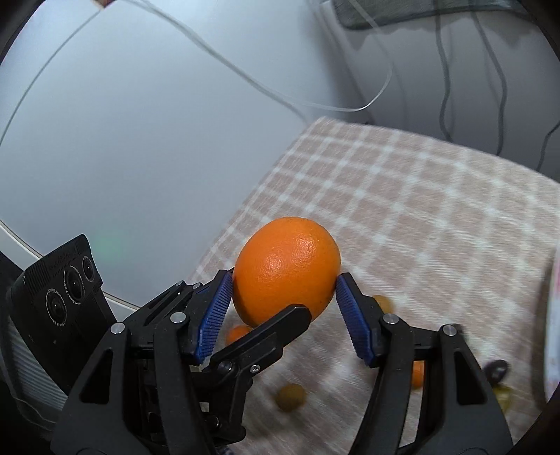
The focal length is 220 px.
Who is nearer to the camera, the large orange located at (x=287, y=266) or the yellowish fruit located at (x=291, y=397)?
the large orange

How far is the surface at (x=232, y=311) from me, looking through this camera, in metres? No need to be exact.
around 0.23m

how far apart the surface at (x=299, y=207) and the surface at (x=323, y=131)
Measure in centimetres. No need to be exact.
around 15cm

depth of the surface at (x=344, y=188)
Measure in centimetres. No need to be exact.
around 24cm

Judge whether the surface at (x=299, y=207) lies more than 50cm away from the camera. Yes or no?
no

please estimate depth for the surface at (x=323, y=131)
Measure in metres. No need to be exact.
around 0.32m

